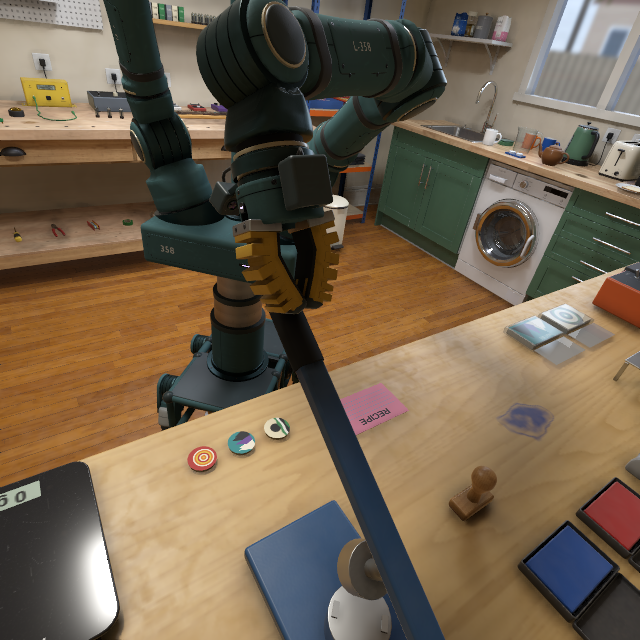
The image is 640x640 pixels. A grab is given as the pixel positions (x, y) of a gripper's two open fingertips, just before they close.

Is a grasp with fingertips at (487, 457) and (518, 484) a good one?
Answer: No

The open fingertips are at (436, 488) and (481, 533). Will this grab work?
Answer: No

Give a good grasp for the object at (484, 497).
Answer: [[465, 470], [496, 501]]

